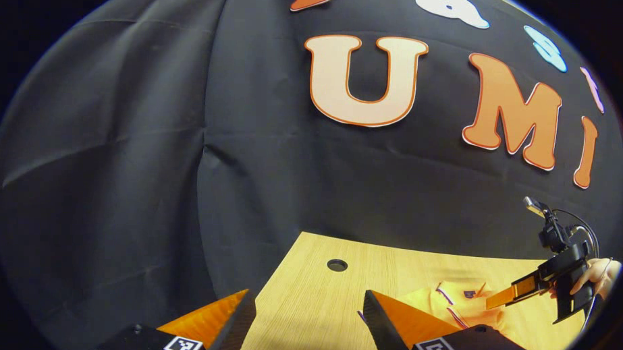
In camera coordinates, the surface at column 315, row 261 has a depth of 0.595 m.
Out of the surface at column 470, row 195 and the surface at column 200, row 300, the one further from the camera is the surface at column 200, row 300.
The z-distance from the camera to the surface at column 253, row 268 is 0.726 m.
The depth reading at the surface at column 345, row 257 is 0.621 m.
